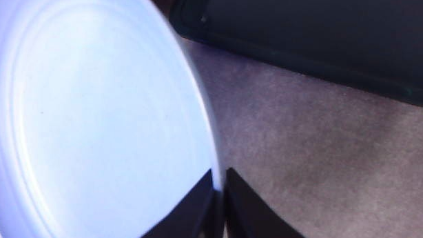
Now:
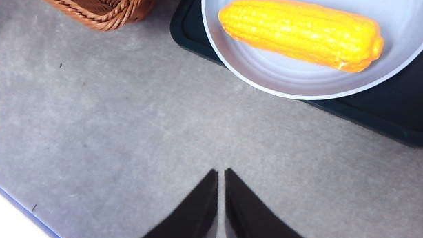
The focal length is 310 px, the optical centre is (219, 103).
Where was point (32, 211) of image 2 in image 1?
hidden
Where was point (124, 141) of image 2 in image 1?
hidden
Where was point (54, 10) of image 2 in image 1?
hidden
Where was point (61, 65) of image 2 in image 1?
hidden
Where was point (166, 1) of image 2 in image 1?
out of view
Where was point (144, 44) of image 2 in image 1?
hidden
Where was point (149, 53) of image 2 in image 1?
hidden
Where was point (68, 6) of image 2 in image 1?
hidden
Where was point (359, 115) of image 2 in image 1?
[359, 79]
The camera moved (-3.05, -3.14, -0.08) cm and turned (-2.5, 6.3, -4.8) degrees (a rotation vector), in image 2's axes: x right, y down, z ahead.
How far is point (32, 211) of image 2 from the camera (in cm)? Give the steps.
Match in image 1: hidden, so can't triangulate
Depth ~ 32.8 cm
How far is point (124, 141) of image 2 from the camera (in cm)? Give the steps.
Match in image 1: hidden, so can't triangulate
Depth ~ 31.5 cm
